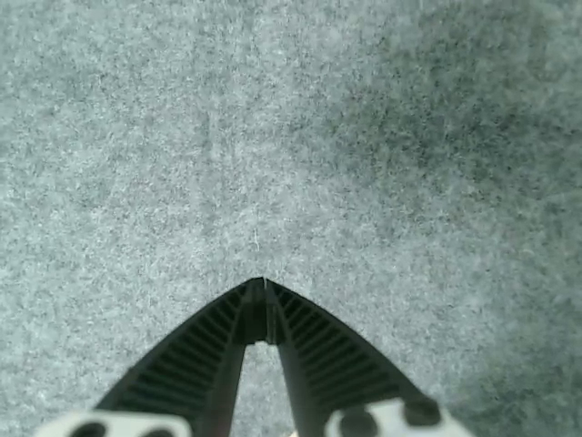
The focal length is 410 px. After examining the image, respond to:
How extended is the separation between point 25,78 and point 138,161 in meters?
0.068

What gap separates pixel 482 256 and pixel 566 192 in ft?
0.147

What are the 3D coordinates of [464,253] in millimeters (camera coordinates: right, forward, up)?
(82, 193, -16)

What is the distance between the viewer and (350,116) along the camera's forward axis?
18.7 cm

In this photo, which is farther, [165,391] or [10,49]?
[10,49]

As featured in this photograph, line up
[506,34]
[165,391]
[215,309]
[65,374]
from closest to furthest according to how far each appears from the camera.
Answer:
1. [165,391]
2. [215,309]
3. [506,34]
4. [65,374]

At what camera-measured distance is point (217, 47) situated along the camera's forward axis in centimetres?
18.7

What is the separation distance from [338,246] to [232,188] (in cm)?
5.9

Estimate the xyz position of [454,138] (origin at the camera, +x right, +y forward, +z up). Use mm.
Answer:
(74, 184, 36)

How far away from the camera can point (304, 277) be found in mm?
202

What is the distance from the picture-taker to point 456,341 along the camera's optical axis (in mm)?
199

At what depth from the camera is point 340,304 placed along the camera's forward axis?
7.97 inches

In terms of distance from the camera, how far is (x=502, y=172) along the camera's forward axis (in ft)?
0.605

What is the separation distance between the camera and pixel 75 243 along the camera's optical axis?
0.216m

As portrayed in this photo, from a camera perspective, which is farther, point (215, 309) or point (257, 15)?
point (257, 15)

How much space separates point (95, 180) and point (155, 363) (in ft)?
0.471

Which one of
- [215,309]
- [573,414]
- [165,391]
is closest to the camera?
[165,391]

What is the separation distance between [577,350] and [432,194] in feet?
0.337

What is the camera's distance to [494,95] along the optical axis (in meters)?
0.178

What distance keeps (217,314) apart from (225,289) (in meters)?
0.099

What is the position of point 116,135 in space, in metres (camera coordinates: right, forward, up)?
(-0.084, 0.201, 0.041)

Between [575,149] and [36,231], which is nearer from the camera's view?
[575,149]

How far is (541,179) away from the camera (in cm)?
18.3
